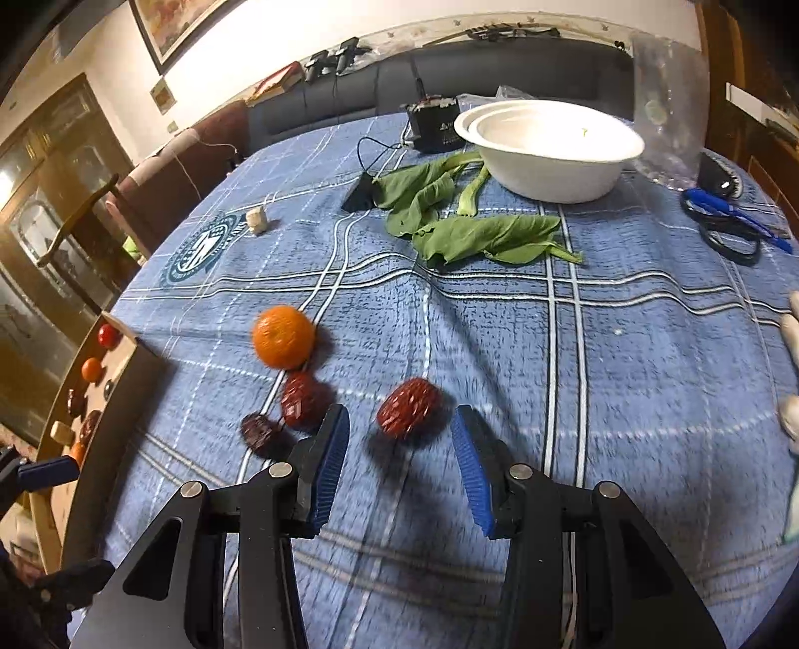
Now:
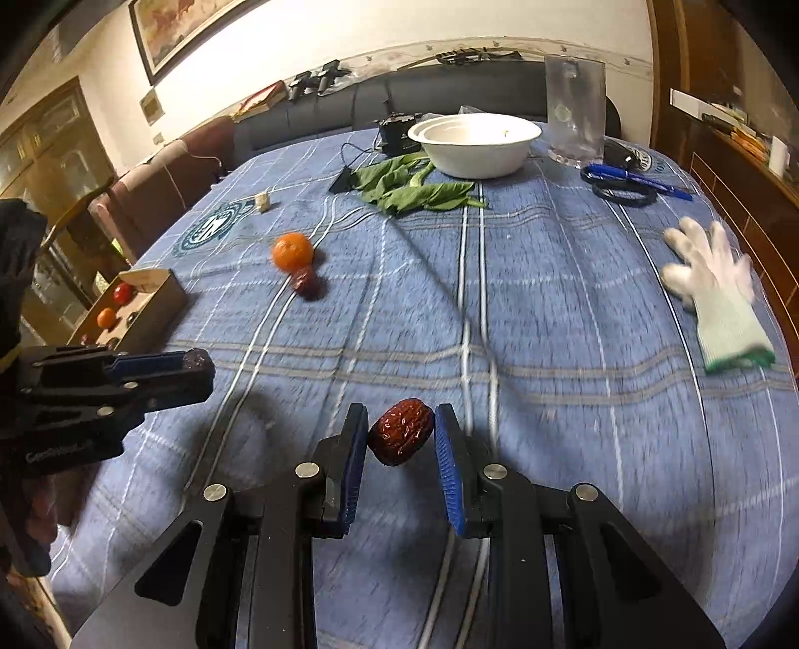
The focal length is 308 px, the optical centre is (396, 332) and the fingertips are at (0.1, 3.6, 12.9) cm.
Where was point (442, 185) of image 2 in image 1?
[514, 220]
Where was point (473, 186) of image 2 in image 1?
[558, 224]
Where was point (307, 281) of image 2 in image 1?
[304, 394]
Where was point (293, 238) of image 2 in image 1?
[281, 320]
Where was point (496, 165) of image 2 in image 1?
[583, 186]
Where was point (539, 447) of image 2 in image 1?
out of view
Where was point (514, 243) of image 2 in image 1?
[626, 347]
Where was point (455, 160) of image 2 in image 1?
[526, 174]
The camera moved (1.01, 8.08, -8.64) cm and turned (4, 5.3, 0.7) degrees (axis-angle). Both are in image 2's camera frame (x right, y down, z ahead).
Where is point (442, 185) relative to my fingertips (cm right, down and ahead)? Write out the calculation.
Match in image 1: (514, 220)
Lens distortion: too large to triangulate
Estimated depth ≈ 25.6 cm
Right of the camera ≈ 4.1 cm
Down from the camera ≈ -13.4 cm
Offset = (right, down, depth) − fingertips = (4.1, -13.4, 25.6) − (0.1, 3.6, 12.9) = (4.0, -17.0, 12.7) cm
Between the fingers? no
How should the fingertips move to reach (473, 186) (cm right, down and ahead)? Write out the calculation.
Match in image 1: (558, 224)
Lens distortion: too large to triangulate
Estimated depth ≈ 25.5 cm
Right of the camera ≈ 7.0 cm
Down from the camera ≈ -13.5 cm
Offset = (right, down, depth) − fingertips = (7.0, -13.5, 25.5) − (0.1, 3.6, 12.9) = (6.9, -17.1, 12.6) cm
Between the fingers? no
